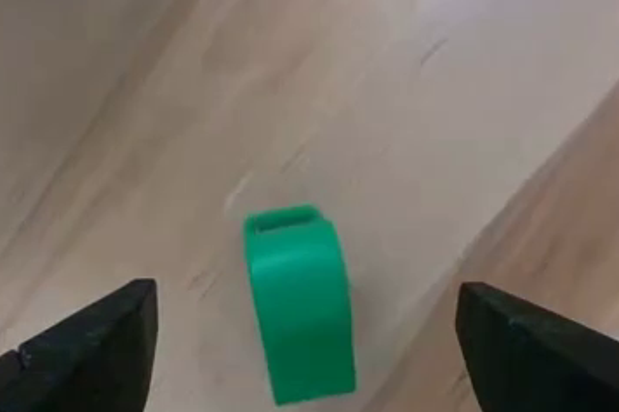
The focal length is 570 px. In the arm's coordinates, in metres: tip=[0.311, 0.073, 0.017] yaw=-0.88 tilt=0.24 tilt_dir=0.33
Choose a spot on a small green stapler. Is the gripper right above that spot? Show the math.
Small green stapler: at (301, 305)
Spot straight below the gripper: (309, 316)
Offset right in the image ≈ -0.003 m
Offset up in the image ≈ 0.005 m
Image right, in the arm's axes = (cos(yaw), sin(yaw)) = (cos(-0.88), sin(-0.88)) = (0.637, -0.771)
Image up, in the arm's axes = (-sin(yaw), cos(yaw)) = (0.771, 0.637)
Move = offset right × image right + offset up × image up = -0.003 × (0.637, -0.771) + 0.005 × (0.771, 0.637) = (0.002, 0.005) m
Target = tip + move = (0.311, 0.073) + (0.002, 0.005) = (0.313, 0.078) m
Distance to move = √(0.002² + 0.005²) = 0.005 m
Lined up (within 0.02 m)? 0.005 < 0.02, so yes
